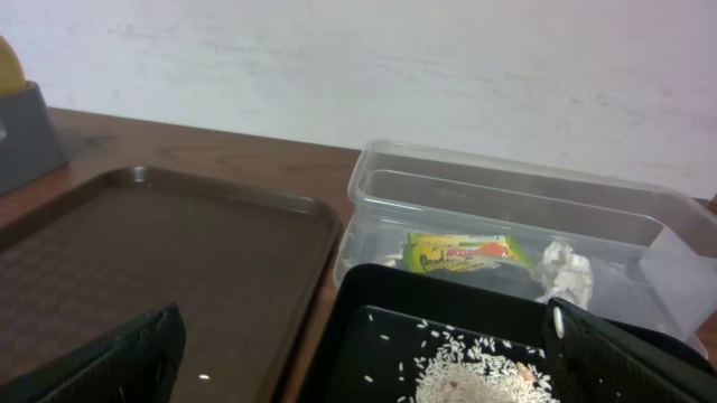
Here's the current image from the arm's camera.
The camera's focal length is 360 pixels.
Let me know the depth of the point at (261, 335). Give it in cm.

28.5

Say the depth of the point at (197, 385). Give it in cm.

24.5

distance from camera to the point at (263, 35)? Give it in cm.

54.6

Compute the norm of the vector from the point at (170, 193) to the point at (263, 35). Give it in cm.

27.6

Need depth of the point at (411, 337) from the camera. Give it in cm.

29.7

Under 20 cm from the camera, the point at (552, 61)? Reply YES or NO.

NO

